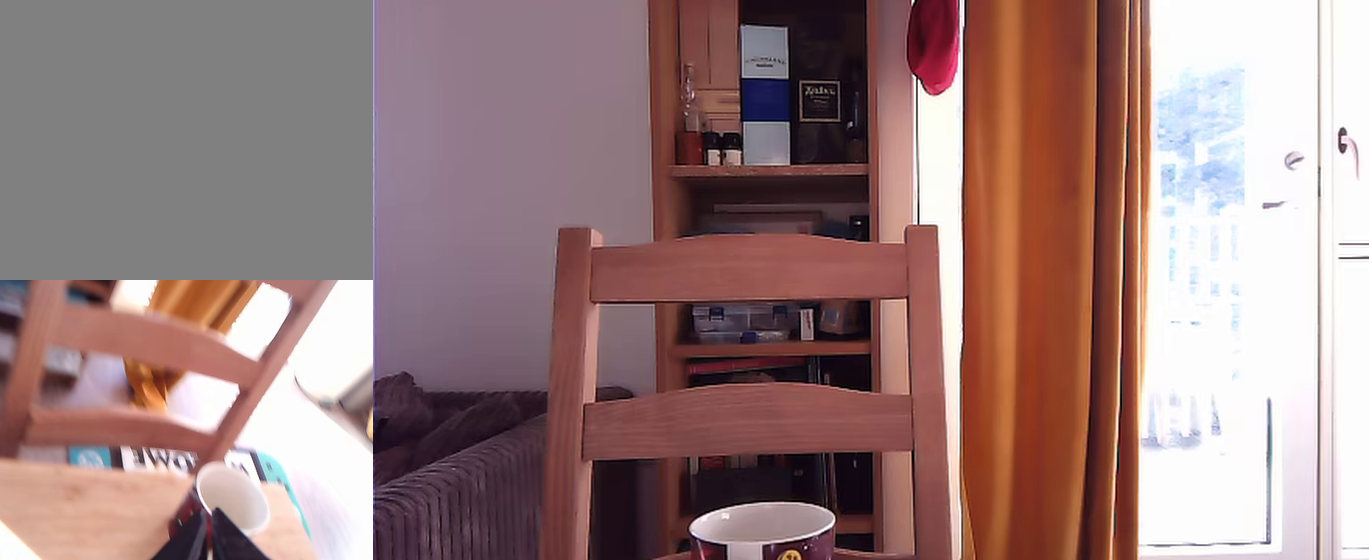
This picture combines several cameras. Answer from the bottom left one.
Q: Quick one: depth of the red coffee cup at (x=235, y=498) (millimetres)?
A: 414 mm
Q: Give me the range from the camera to the point at (x=63, y=420). Measure in millimetres.
A: 498 mm
Q: How far away from the viewer does the point at (x=161, y=430) sit (millimetres)?
A: 591 mm
Q: Of the point at (x=194, y=505) and the point at (x=57, y=431), which has the smaller depth?
A: the point at (x=194, y=505)
Q: What's the depth to the point at (x=17, y=373) (millimetres)?
A: 422 mm
Q: How far into the scene is the point at (x=10, y=433), counting from the camera (millimetres)?
A: 478 mm
